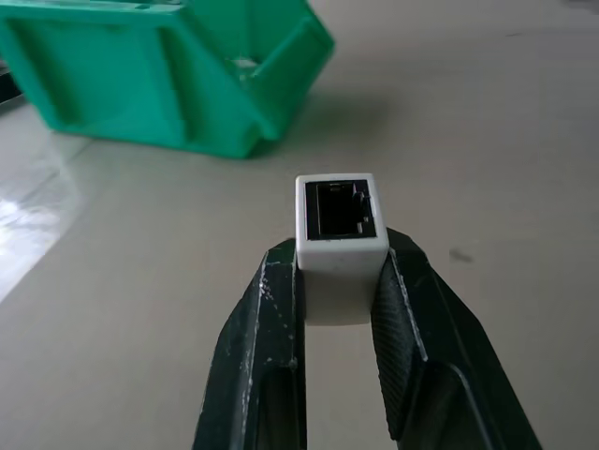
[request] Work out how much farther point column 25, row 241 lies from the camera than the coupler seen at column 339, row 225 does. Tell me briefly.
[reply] Just about 78 mm.
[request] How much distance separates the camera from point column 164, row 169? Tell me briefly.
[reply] About 205 mm from the camera.
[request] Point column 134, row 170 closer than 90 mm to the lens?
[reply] No
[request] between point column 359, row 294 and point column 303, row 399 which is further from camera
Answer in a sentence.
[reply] Point column 359, row 294 is further away.
